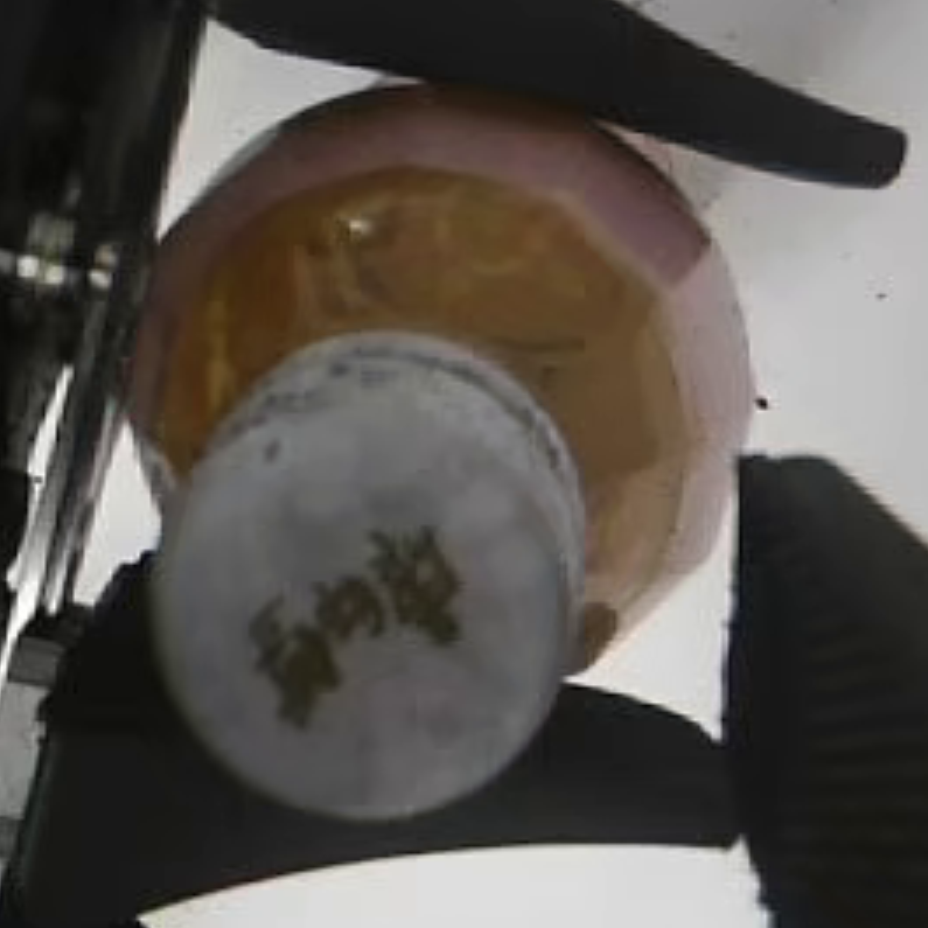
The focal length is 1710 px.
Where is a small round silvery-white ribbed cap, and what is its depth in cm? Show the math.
Location: (372, 562)
Edges: (329, 813), (409, 333)
Apparent size = sqrt((409 - 329)**2 + (813 - 333)**2) = 487 px
Physical size ~ 3.3 cm
Distance from the camera = focal length * physical size / apparent size = 1710 * 3.3 / 487 = 11.6 cm
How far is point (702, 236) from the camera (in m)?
0.171
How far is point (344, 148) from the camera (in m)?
0.162
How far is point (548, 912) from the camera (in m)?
0.346
